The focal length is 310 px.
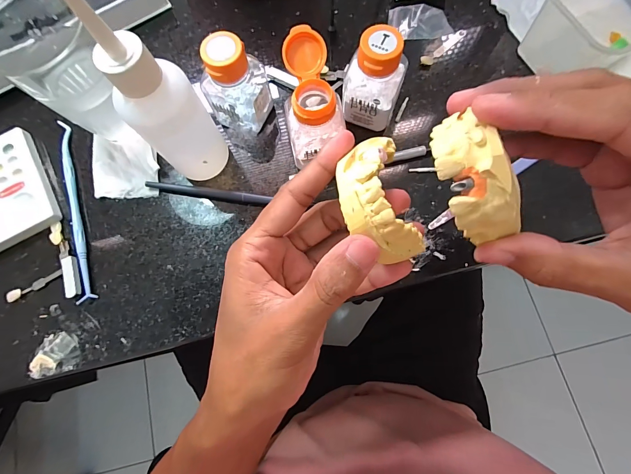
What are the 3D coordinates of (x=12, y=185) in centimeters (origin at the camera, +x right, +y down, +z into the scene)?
(-25.3, -4.3, 26.1)

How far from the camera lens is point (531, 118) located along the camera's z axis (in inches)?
4.25

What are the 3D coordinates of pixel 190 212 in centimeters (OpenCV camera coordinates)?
(-10.5, -2.0, 26.0)

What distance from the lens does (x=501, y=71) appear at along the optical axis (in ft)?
0.93

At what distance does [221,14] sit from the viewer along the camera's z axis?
307mm

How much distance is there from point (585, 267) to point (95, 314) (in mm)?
307

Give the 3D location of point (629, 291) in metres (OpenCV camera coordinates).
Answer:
(0.123, 0.021, 0.123)

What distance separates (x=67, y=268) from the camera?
0.25 metres

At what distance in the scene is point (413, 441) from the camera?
327mm

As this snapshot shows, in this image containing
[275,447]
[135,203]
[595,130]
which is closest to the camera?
[595,130]

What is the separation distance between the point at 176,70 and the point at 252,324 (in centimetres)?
15.8

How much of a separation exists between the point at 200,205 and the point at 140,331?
108mm

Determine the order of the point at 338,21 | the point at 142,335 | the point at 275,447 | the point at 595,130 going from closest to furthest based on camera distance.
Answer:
1. the point at 595,130
2. the point at 142,335
3. the point at 338,21
4. the point at 275,447

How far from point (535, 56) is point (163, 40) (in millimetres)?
346

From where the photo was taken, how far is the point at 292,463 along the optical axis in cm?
31.2

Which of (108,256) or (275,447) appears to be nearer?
(108,256)

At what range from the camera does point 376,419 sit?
367 millimetres

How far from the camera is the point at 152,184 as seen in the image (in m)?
0.26

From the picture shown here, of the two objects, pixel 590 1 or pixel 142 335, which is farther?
pixel 590 1

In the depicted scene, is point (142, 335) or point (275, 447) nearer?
point (142, 335)

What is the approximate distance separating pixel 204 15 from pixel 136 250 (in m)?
0.24

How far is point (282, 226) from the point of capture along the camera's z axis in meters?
0.17
